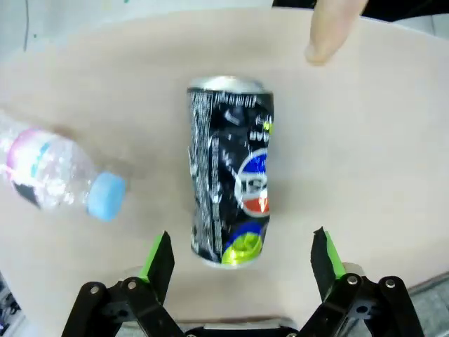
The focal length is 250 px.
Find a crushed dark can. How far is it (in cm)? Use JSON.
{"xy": [231, 176], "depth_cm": 14.2}
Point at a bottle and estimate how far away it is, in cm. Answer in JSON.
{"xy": [59, 172], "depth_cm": 14.1}
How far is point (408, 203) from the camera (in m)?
0.199
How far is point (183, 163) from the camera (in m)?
0.185
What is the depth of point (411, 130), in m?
0.180
